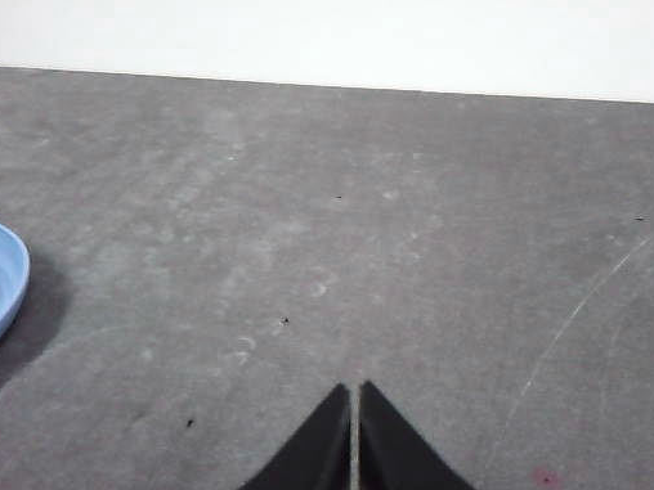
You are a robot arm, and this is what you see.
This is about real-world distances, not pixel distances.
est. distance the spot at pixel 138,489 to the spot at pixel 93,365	85 millimetres
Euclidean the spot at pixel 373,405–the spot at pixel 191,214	360 millimetres
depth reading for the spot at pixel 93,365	303 millimetres
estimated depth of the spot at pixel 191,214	445 millimetres
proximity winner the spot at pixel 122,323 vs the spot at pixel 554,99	the spot at pixel 122,323
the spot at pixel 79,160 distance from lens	532 millimetres
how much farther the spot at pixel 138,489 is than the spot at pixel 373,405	133 millimetres
